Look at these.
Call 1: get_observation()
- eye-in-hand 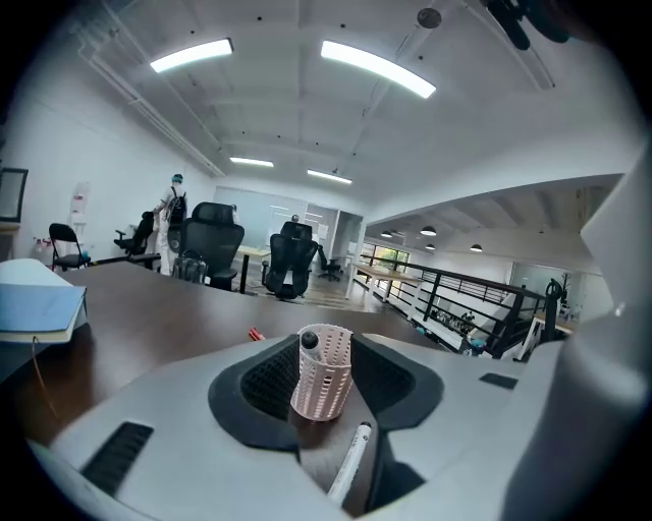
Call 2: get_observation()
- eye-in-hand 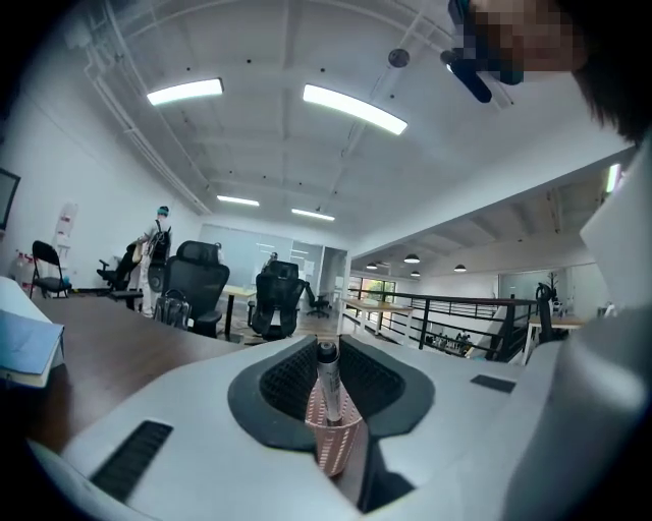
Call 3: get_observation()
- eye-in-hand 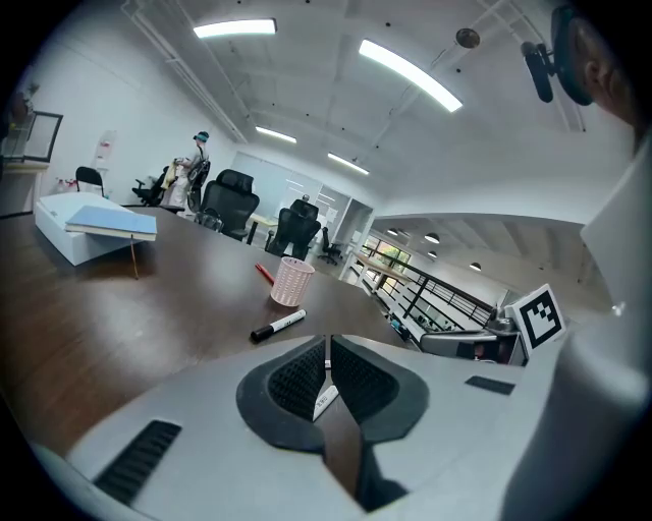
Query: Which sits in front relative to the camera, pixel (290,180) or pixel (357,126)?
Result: pixel (357,126)
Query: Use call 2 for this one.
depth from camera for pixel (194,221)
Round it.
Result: about 158 in
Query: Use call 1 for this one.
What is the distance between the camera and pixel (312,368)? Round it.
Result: about 5 in
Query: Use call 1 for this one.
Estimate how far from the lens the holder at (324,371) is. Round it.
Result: about 5 in
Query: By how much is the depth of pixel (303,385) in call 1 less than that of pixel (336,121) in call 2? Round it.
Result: 83 in
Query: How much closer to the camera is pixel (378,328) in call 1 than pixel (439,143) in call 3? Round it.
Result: 78 in
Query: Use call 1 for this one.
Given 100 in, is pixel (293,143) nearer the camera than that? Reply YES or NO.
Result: NO
